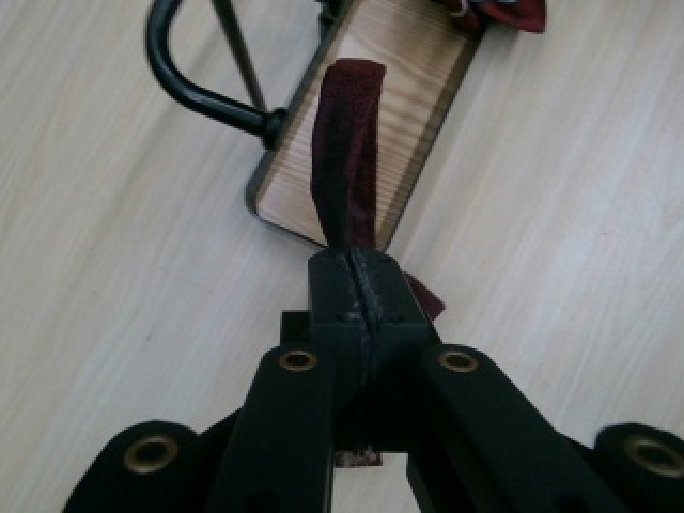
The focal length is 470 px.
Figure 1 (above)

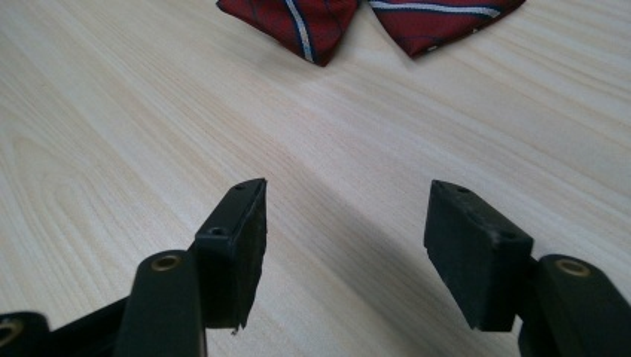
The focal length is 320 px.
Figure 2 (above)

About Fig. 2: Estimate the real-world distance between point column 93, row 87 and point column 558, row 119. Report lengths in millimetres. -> Close to 248 mm.
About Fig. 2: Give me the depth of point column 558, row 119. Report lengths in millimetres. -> Close to 137 mm.
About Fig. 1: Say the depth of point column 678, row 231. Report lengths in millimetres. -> Looks like 312 mm.
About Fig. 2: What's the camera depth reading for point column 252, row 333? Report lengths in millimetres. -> It's 130 mm away.
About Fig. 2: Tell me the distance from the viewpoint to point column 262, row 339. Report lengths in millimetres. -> Its depth is about 129 mm.
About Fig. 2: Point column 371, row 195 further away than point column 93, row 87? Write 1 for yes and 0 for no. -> 0
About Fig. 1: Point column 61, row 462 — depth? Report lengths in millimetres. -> Estimated at 301 mm.
